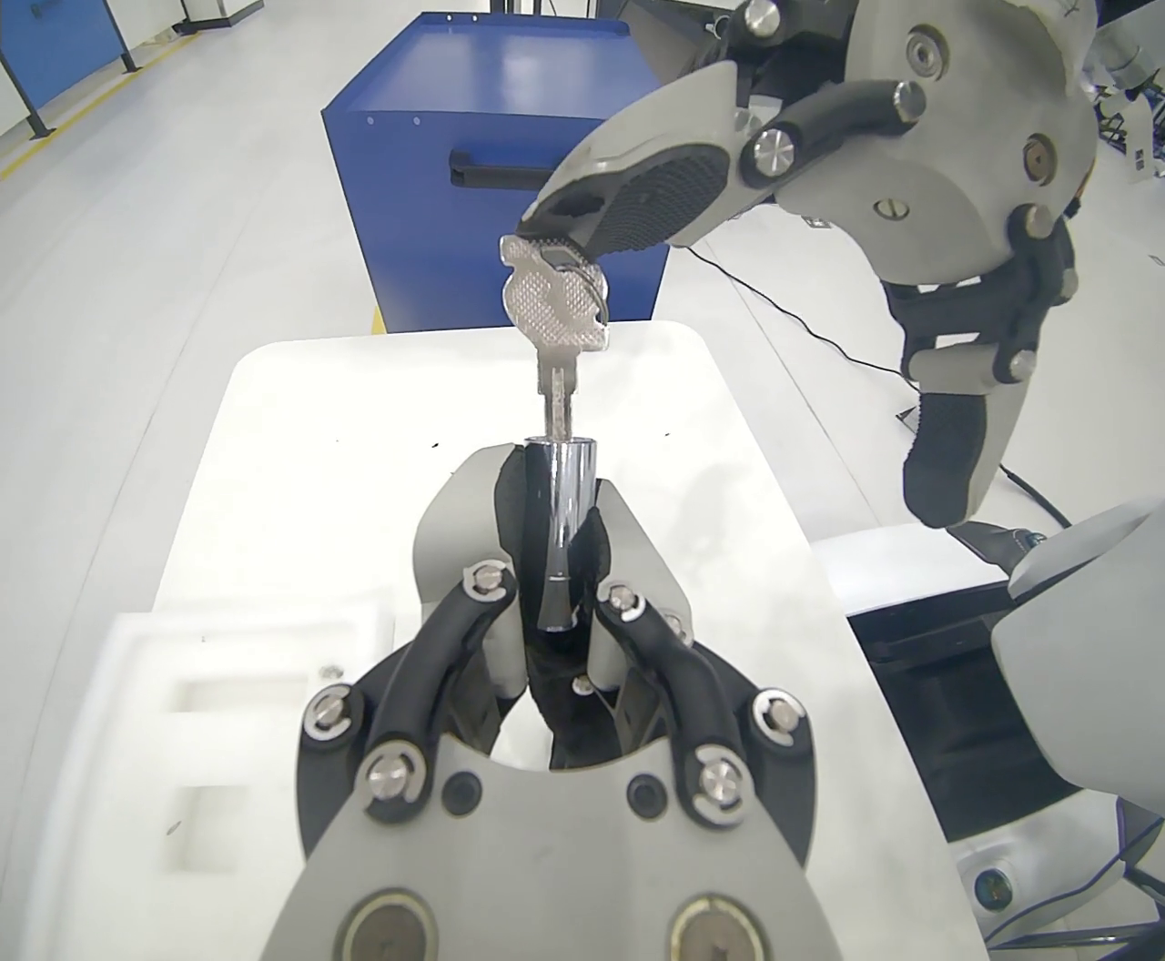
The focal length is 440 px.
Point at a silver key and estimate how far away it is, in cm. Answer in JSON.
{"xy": [552, 295], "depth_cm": 10.8}
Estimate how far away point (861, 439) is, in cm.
135.6
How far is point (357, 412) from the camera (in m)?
0.488
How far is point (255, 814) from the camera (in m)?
0.258
